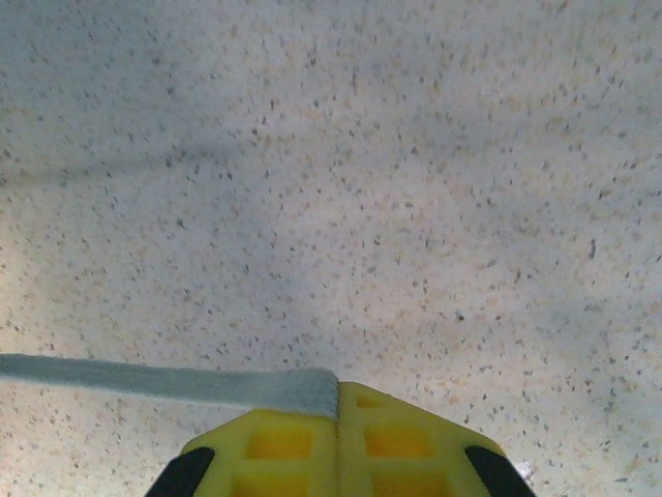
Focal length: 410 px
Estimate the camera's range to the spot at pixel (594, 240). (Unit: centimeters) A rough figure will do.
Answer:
17 cm
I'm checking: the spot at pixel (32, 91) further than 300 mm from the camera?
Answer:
no
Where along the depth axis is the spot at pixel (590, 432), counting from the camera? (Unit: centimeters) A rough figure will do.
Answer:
17 cm
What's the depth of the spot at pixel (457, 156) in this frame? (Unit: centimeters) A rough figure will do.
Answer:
18 cm
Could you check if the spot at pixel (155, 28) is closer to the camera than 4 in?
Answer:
no
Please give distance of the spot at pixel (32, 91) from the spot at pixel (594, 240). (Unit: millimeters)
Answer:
293 mm
